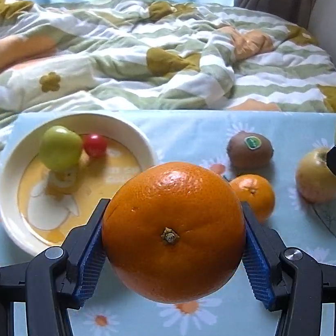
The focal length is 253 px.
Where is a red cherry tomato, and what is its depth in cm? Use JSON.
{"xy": [95, 145], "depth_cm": 30.0}
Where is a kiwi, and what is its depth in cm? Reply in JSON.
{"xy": [249, 148], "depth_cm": 30.5}
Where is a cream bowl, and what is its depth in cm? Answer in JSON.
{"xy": [17, 177], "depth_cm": 27.7}
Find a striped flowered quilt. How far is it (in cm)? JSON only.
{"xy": [116, 66], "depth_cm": 72.0}
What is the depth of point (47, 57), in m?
0.737
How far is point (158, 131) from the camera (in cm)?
36.1
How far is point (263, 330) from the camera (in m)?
0.194
